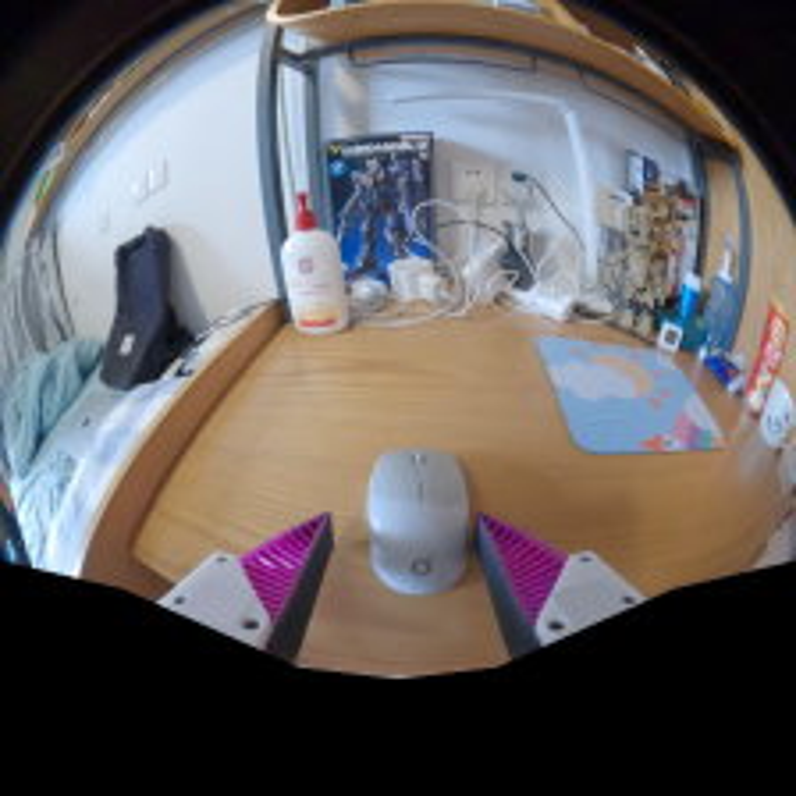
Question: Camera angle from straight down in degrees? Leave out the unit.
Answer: 51

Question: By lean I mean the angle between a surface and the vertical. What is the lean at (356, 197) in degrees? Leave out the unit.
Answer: 0

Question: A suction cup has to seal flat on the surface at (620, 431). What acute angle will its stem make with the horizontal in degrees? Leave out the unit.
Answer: 89

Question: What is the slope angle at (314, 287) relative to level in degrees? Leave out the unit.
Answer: 90

